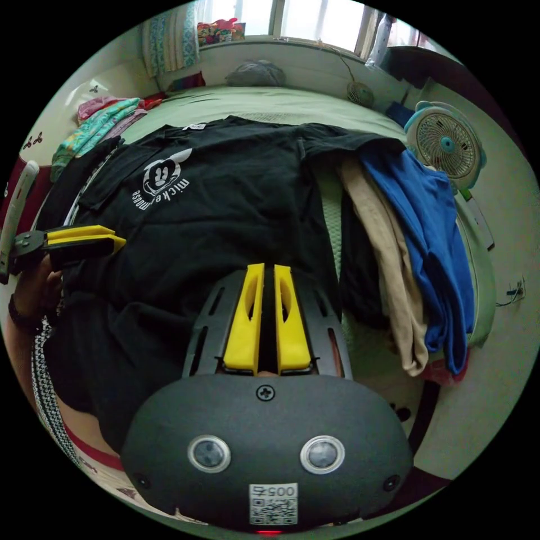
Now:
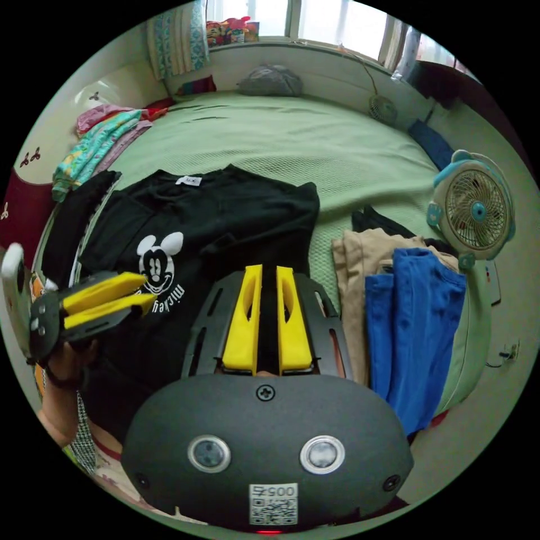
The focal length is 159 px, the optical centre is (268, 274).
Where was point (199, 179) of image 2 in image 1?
[203, 125]
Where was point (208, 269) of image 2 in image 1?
[215, 164]
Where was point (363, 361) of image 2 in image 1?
[379, 200]
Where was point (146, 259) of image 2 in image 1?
[153, 169]
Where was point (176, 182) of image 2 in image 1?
[183, 128]
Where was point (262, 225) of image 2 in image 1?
[263, 136]
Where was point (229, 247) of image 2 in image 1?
[234, 149]
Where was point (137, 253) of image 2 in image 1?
[144, 170]
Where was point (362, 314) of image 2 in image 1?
[361, 171]
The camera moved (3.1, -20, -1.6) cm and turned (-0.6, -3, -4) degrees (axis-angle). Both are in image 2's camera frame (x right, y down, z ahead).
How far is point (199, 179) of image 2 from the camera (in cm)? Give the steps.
Same point in image 1: (203, 125)
Lens distortion: too large to triangulate
Estimated depth ≈ 32.3 cm
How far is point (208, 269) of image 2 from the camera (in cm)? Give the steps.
Same point in image 1: (215, 164)
Lens distortion: too large to triangulate
Estimated depth ≈ 26.0 cm
